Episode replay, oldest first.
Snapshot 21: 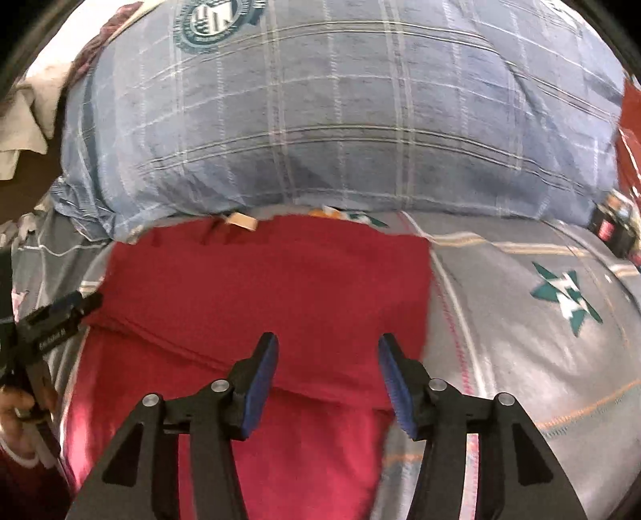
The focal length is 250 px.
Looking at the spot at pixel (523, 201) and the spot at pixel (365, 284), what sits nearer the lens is the spot at pixel (365, 284).
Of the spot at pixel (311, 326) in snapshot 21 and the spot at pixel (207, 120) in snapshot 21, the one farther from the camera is the spot at pixel (207, 120) in snapshot 21.
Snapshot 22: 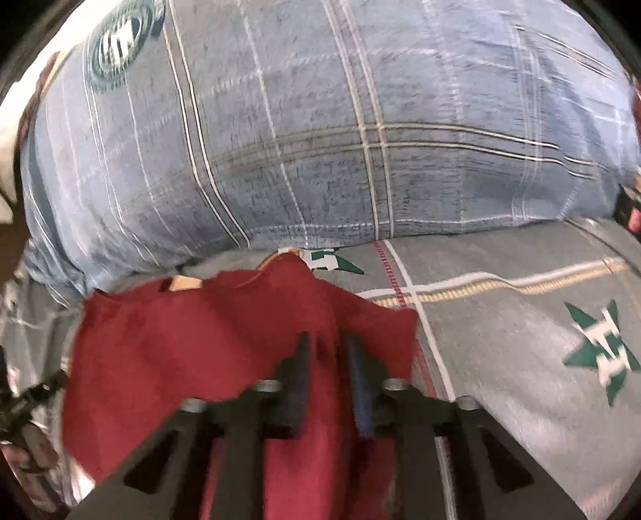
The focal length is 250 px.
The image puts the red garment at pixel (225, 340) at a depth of 146 millimeters.
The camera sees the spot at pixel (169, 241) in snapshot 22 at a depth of 259 millimeters.
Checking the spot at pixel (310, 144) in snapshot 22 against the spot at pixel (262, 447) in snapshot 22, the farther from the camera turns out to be the spot at pixel (310, 144) in snapshot 22.
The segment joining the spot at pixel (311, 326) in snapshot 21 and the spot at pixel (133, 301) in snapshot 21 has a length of 196 millimeters.
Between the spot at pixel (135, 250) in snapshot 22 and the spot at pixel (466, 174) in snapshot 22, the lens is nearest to the spot at pixel (466, 174) in snapshot 22.
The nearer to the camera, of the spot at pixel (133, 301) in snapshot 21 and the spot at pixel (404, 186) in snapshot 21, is the spot at pixel (133, 301) in snapshot 21.
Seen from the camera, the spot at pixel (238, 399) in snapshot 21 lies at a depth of 70 millimeters.
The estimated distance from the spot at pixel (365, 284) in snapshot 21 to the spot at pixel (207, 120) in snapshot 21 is 299 millimeters.
